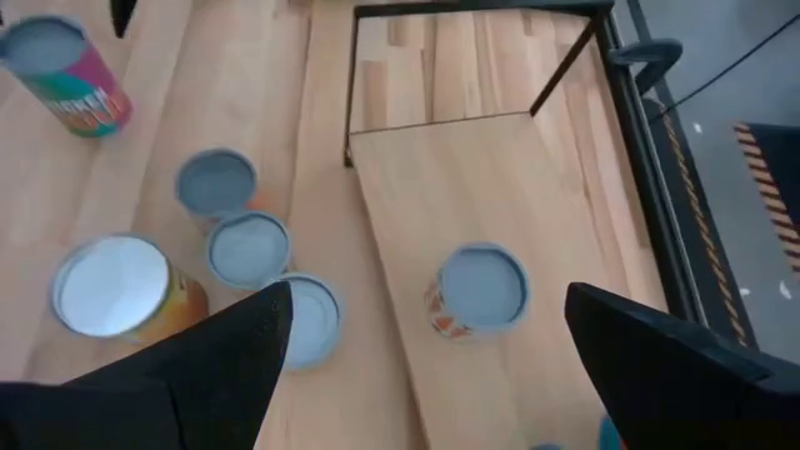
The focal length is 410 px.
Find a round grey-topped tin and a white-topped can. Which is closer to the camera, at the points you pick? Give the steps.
Round grey-topped tin: pixel (248, 244), depth ≈ 32.1 cm
White-topped can: pixel (123, 295), depth ≈ 25.0 cm
Depths: 25.0 < 32.1
Closer to the camera: white-topped can
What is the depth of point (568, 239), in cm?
37.8
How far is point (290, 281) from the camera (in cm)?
28.8
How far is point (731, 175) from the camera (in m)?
1.698
